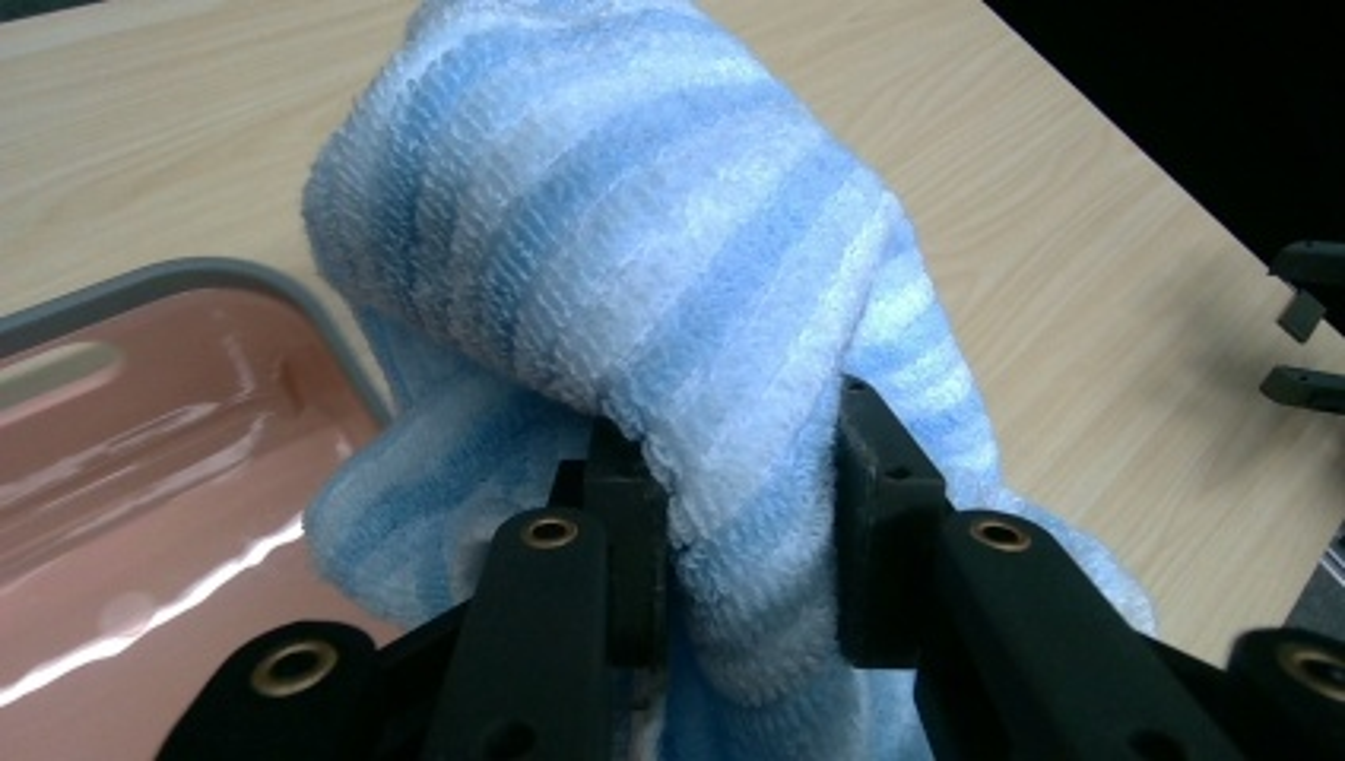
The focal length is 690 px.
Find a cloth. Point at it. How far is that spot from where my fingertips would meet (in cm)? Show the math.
Where the fingertips would meet: at (735, 420), depth ~ 11.2 cm
Cloth: at (699, 318), depth ~ 8.1 cm
Ahead = object depth - fingertip depth = 8.1 - 11.2 = -3.1 cm
Right of the fingertips ~ -0.7 cm
Down from the fingertips ~ -1.4 cm
Distance = sqrt(ahead**2 + right**2 + down**2) = sqrt((-3.1)**2 + (-0.7)**2 + (-1.4)**2) = 3.5 cm
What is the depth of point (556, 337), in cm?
7.9
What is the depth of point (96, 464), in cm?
23.7
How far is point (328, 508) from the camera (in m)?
0.113
